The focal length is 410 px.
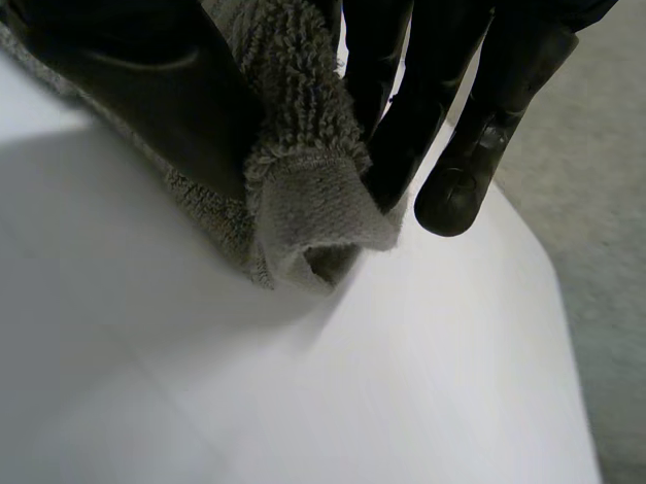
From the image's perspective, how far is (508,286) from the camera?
400 mm

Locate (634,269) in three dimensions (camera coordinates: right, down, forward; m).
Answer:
(0.425, 0.037, 0.552)

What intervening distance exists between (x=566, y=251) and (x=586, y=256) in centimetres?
2.7

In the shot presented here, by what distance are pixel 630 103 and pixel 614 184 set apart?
0.100m

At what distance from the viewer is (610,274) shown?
0.567 m

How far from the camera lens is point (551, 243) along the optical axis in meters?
0.579

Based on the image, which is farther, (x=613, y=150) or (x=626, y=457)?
(x=626, y=457)

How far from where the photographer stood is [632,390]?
62.5 cm

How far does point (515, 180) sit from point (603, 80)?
0.151 meters

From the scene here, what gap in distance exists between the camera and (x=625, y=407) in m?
0.640

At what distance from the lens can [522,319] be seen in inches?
15.02

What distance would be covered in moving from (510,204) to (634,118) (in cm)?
17.0

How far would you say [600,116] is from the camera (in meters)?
0.495

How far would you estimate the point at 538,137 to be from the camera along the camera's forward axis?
53.0cm

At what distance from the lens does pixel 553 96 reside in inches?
19.85

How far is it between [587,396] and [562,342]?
0.324 m

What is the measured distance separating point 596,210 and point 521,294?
0.725 feet

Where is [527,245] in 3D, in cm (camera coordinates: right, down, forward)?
(26.9, 0.5, 53.4)

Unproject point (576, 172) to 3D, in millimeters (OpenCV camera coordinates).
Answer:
(333, -91, 530)
